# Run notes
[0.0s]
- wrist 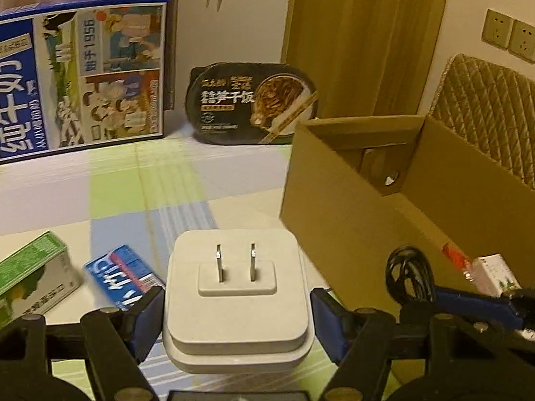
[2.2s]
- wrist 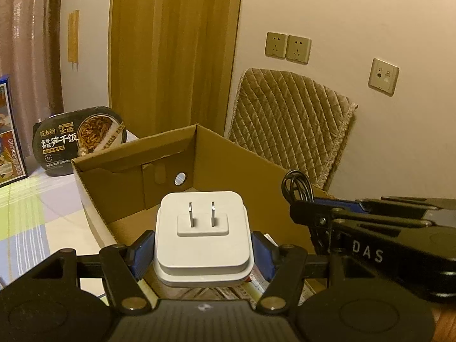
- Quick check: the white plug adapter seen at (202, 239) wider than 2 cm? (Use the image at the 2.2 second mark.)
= yes
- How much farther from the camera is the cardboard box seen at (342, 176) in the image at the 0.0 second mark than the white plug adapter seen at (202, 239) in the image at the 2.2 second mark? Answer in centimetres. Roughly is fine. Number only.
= 17
